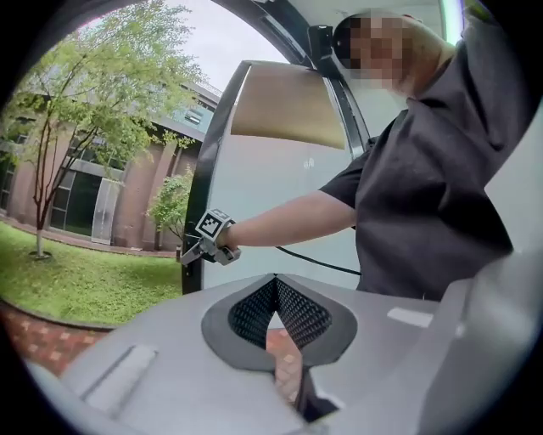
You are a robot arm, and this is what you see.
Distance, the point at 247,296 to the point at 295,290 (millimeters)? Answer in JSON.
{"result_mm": 33}
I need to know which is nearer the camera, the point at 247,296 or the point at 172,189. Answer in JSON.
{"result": "point at 247,296"}
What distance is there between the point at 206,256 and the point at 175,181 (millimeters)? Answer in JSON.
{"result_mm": 3089}
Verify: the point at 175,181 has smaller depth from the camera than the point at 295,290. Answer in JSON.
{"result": false}
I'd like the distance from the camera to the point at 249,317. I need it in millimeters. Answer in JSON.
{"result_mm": 72}
